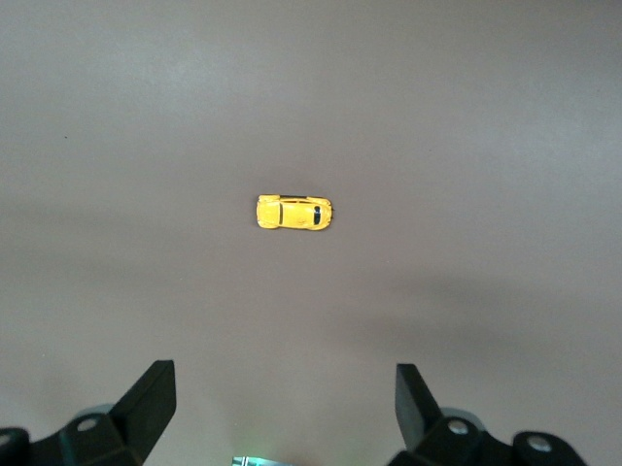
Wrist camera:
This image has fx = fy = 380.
How far apart are the fingertips and the yellow beetle car? A rough figure will do.
About 37 cm straight-line.
